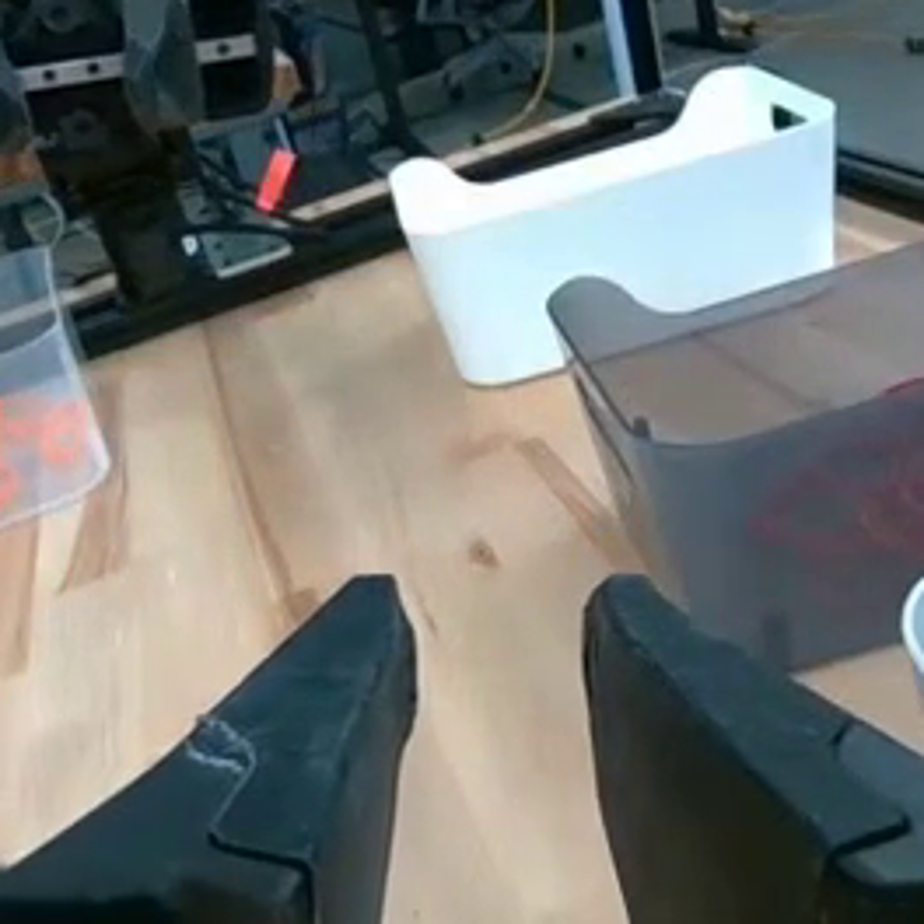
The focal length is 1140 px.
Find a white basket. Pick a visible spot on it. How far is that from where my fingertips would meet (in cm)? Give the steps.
Where the fingertips would meet: at (517, 633), depth: about 10.9 cm
White basket: at (684, 215), depth: about 48.6 cm
Forward = object depth - fingertip depth = 48.6 - 10.9 = 37.7 cm
Right of the fingertips: about 10.8 cm
Down from the fingertips: about -11.4 cm
Distance = sqrt(forward^2 + right^2 + down^2) = sqrt(37.7^2 + 10.8^2 + (-11.4)^2) = 40.8 cm
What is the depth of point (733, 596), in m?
0.302
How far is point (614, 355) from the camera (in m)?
0.403
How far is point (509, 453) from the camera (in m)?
0.467
